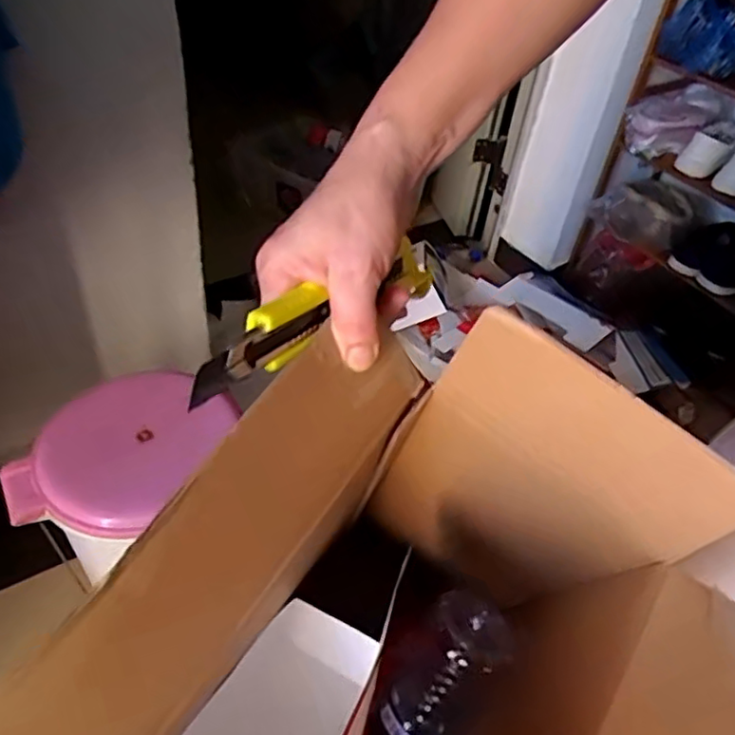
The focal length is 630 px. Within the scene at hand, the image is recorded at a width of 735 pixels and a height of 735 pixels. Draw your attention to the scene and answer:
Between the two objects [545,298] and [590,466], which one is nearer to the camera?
[590,466]

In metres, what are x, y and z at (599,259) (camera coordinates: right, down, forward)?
(0.519, -0.241, 1.417)

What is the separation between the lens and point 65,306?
0.889 metres

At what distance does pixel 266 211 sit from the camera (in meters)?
1.633

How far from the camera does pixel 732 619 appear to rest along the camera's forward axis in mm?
325

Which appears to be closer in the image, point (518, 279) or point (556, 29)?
point (556, 29)

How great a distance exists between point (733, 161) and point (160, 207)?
1.041m

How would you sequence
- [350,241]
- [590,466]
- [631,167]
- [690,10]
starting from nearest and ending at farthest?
[350,241] → [590,466] → [690,10] → [631,167]

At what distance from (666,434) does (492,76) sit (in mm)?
198

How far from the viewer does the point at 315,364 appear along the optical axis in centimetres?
30.9

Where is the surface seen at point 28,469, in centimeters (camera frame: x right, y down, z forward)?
(-39.1, 11.7, 73.0)

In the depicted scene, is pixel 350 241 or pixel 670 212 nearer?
pixel 350 241

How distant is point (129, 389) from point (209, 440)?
0.119 m

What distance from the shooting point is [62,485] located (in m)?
0.690

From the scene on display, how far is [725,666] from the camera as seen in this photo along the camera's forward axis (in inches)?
12.42

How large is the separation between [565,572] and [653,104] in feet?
3.800

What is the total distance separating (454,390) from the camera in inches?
14.64

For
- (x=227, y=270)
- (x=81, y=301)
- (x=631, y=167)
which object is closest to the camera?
(x=81, y=301)

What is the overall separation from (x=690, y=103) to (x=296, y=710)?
1357 millimetres

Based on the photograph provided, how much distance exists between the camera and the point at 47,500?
0.706 metres

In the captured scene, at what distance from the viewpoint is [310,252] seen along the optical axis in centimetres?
30.4

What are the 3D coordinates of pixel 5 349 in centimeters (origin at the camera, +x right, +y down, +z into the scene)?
(-49.6, -2.4, 86.9)

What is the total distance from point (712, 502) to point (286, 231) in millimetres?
248
